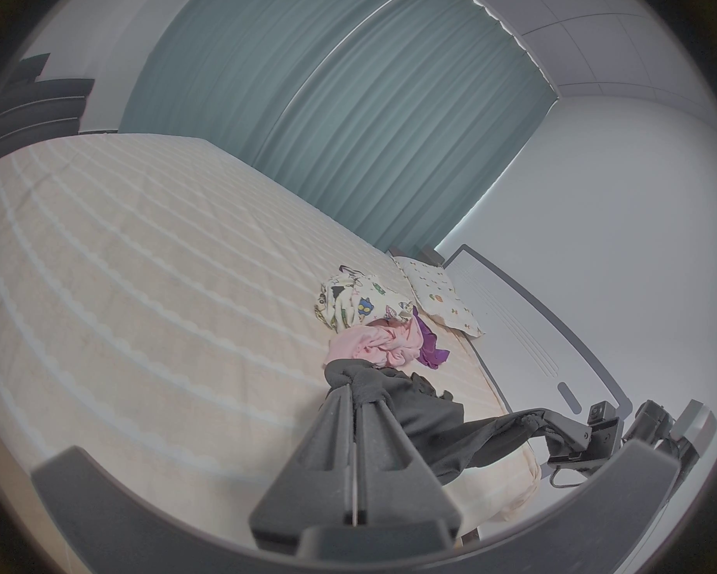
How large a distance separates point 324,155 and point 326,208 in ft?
1.369

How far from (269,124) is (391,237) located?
136.0cm

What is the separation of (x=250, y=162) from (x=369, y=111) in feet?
3.214

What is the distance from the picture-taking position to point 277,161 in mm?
1320

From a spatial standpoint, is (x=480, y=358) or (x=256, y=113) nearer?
(x=480, y=358)

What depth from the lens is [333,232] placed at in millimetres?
1029

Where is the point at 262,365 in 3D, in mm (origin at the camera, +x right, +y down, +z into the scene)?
(-136, 112, 259)

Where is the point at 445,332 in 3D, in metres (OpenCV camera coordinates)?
(0.436, 0.227, 0.949)

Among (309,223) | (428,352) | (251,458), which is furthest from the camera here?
(309,223)

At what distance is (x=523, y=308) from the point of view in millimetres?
871

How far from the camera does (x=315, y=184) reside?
1452 millimetres

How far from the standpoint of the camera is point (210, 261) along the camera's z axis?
1.072 feet

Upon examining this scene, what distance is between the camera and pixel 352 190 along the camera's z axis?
1.504 metres

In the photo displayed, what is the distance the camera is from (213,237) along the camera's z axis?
0.379m

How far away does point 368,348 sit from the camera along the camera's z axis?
375 mm

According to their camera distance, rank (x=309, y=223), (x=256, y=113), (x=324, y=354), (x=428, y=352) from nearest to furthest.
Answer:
(x=324, y=354), (x=428, y=352), (x=309, y=223), (x=256, y=113)

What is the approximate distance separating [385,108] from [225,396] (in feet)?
5.852

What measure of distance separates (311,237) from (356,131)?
1.097 metres

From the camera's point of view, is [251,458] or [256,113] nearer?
[251,458]

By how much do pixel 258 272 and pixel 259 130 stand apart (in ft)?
4.828

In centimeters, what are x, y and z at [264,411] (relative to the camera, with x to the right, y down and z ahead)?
(-11.6, 15.5, 21.1)

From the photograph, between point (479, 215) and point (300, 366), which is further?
point (479, 215)

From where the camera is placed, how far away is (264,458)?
0.547 feet
